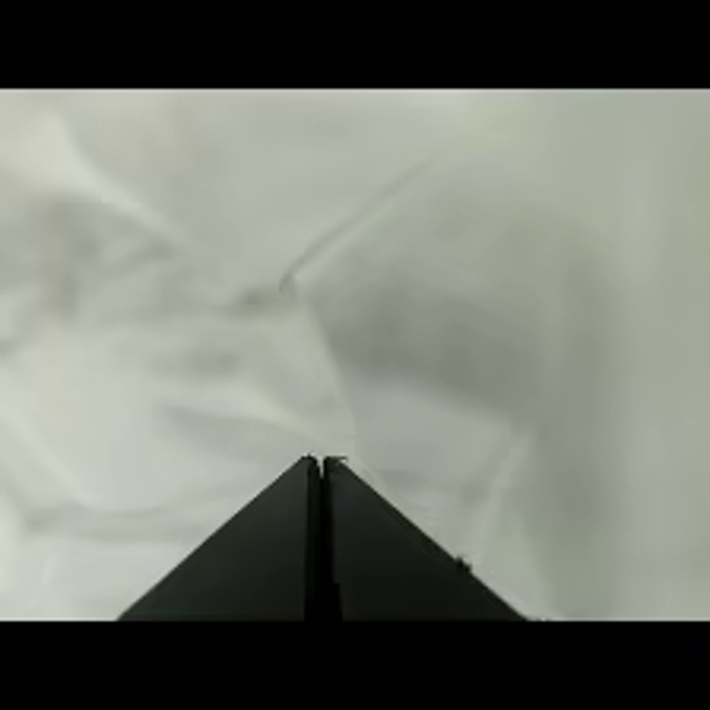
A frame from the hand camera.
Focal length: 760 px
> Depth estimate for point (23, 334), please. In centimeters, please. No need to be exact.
22 centimeters from the camera.
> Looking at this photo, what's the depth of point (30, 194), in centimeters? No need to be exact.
Its depth is about 22 centimeters.
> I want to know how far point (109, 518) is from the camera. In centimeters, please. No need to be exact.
24 centimeters, roughly.
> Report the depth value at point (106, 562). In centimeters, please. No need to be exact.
24 centimeters from the camera.
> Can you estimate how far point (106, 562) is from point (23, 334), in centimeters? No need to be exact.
About 8 centimeters apart.
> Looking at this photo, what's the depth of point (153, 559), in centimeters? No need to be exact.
The camera is 25 centimeters from point (153, 559).
